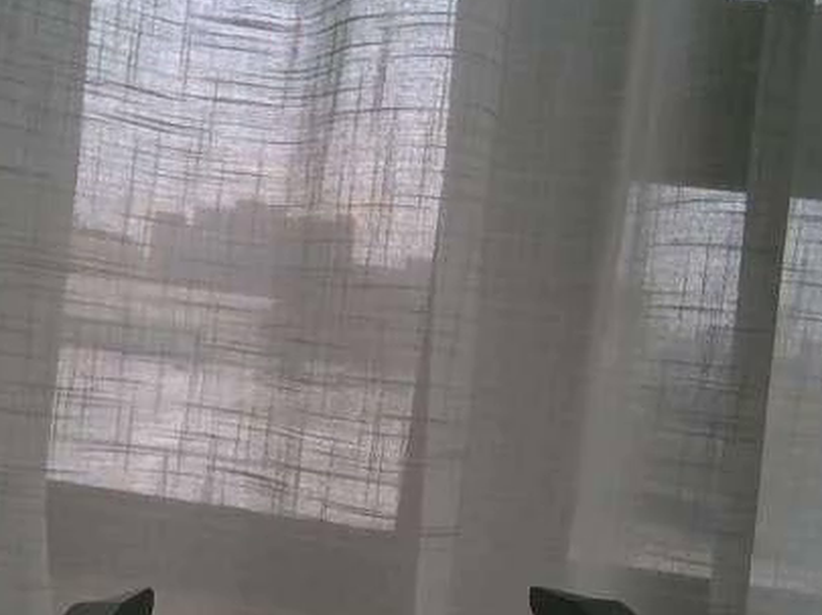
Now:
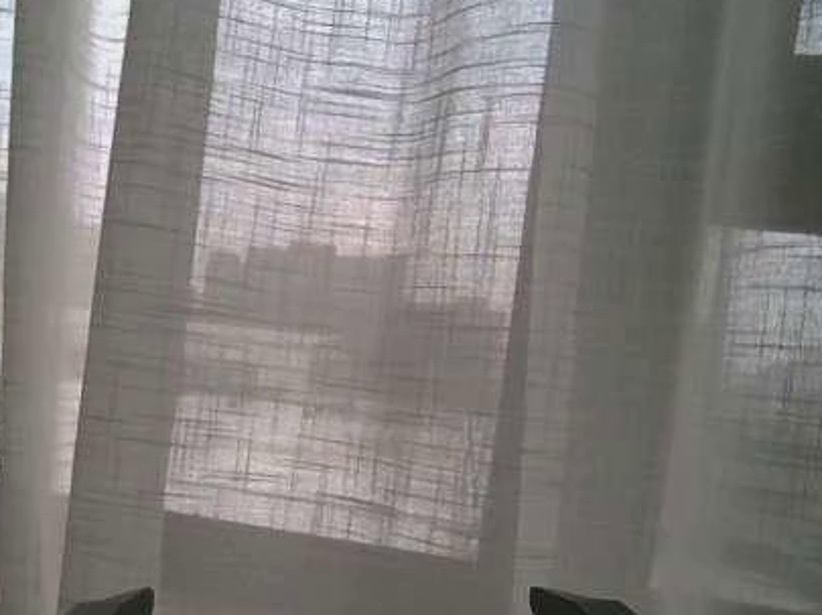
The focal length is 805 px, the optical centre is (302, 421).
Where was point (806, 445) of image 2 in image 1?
[720, 412]
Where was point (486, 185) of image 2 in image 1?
[382, 127]
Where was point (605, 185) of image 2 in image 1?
[519, 132]
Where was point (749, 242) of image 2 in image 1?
[669, 196]
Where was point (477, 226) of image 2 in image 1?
[374, 172]
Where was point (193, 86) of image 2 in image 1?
[60, 10]
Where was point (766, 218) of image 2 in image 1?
[685, 170]
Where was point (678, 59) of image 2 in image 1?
out of view
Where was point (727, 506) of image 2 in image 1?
[639, 476]
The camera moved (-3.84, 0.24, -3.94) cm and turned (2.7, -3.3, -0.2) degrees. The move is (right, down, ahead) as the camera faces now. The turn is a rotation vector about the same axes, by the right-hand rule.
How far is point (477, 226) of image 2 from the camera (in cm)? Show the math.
In image 1: (374, 172)
Lens distortion: small
With the camera's turn undone = (374, 172) rotated by (-2.7, 3.3, 0.2) degrees = (421, 212)
Parallax in x = 421 - 477 = -56 px
Pixels from centre = 421 - 302 = 119 px
Depth = (focal length * move right - pixels from centre * move ahead) / parallax = (805 * (-3.84) - 119 * (-3.94)) / (-56) = (-3091.2 - (-468.86)) / (-56) = -2622.34 / (-56) = 46.8 cm
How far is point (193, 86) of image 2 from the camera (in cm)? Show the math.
In image 1: (60, 10)
Lens distortion: small
With the camera's turn undone = (60, 10) rotated by (-2.7, 3.3, 0.2) degrees = (116, 62)
Parallax in x = 116 - 193 = -77 px
Pixels from centre = 116 - 302 = -186 px
Depth = (focal length * move right - pixels from centre * move ahead) / parallax = (805 * (-3.84) - (-186) * (-3.94)) / (-77) = (-3091.2 - 732.84) / (-77) = -3824.04 / (-77) = 49.7 cm
